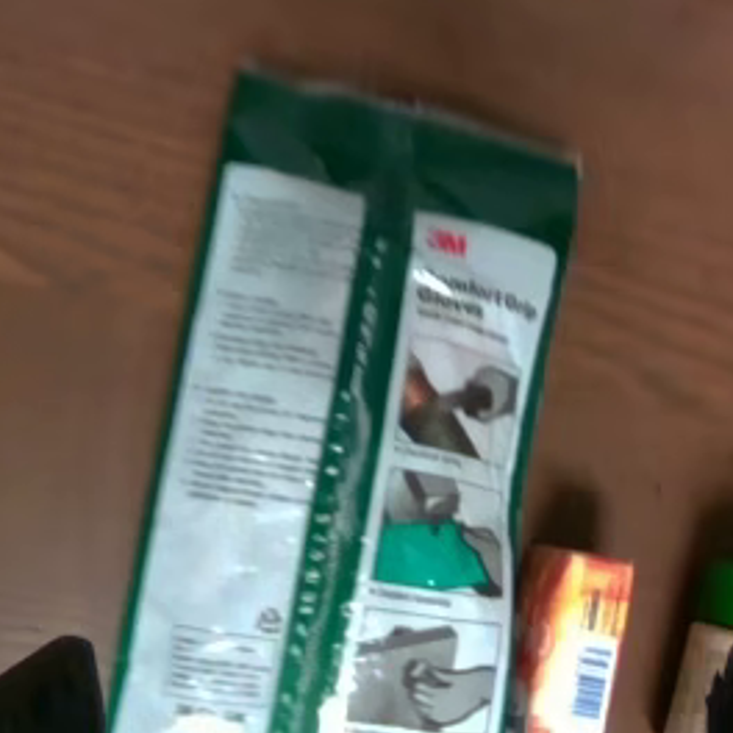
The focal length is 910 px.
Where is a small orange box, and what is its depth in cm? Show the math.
Position in the image: (576, 581)
Opposite edges: (520, 655), (614, 671)
Size in the image = √((614 - 520)² + (671 - 655)²) = 95 px
Actual size ≈ 3.2 cm
Distance from the camera = focal length · actual size / size in the image = 910 · 3.2 / 95 = 30.7 cm
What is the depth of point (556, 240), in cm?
34.7
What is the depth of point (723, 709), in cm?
9.3
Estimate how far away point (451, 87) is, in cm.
38.4
